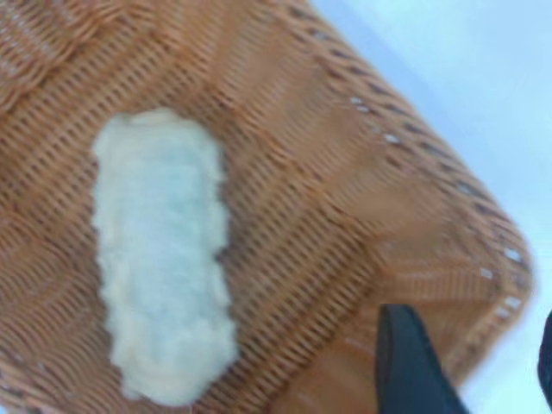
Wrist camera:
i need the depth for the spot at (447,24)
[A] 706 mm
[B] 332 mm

[B] 332 mm

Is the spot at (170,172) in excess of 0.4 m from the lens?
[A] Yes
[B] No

[B] No

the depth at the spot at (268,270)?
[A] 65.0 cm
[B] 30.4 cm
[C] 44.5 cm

[B] 30.4 cm

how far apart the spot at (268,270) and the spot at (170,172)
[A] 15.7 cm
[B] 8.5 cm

[B] 8.5 cm

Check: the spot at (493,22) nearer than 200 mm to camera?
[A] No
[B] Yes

[A] No

